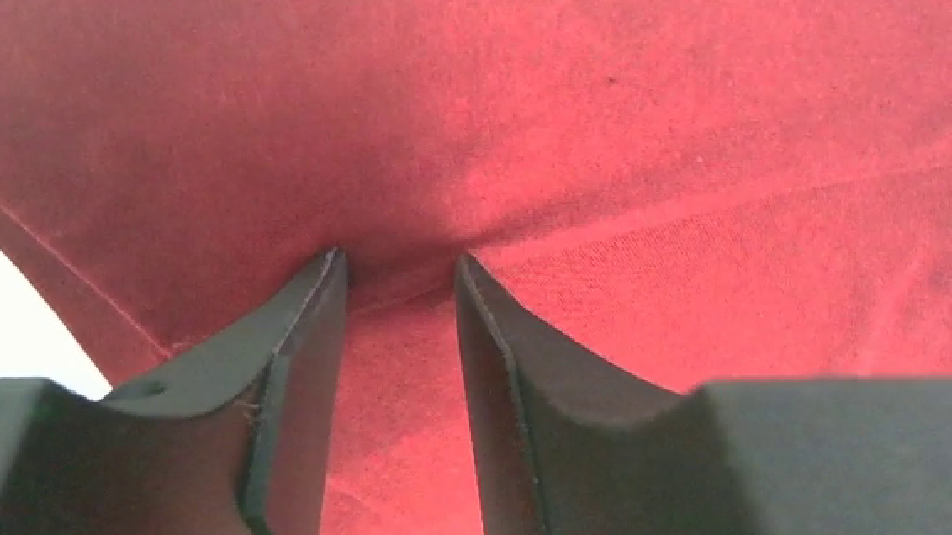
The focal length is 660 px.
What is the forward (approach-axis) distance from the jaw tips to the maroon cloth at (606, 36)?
0.027 m in the pointing direction.

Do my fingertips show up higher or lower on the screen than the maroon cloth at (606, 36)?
In the 2D image, the fingertips appear lower than the maroon cloth at (606, 36).

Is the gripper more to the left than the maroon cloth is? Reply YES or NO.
YES

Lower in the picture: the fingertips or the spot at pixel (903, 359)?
The spot at pixel (903, 359) is lower in the picture.

